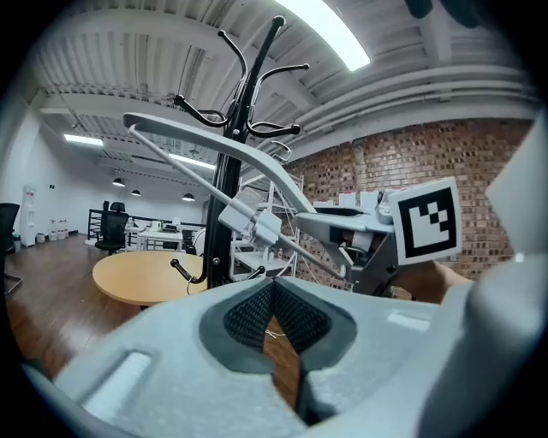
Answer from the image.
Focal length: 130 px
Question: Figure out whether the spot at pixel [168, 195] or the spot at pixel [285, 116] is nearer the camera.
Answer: The spot at pixel [285, 116].

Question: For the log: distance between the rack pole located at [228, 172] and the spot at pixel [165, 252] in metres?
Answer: About 1.453m.

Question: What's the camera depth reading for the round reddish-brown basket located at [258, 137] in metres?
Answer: Can't see any round reddish-brown basket.

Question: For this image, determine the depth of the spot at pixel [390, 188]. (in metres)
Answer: About 1.036m.

